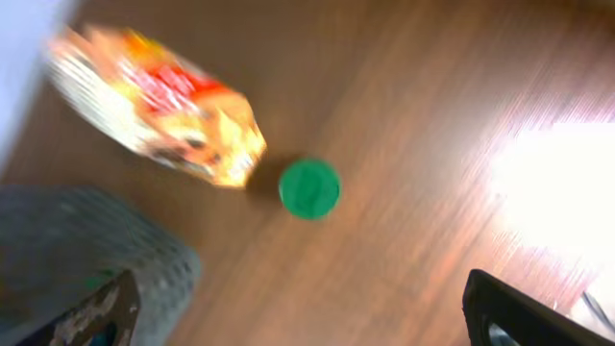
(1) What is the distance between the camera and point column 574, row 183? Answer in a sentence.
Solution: It's 37.4 cm away.
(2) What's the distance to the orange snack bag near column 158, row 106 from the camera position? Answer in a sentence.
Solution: It's roughly 30.3 cm from the lens.
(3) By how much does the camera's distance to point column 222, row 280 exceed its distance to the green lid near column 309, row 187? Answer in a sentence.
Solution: The gap is 10.8 cm.
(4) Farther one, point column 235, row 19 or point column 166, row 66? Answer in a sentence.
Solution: That's point column 235, row 19.
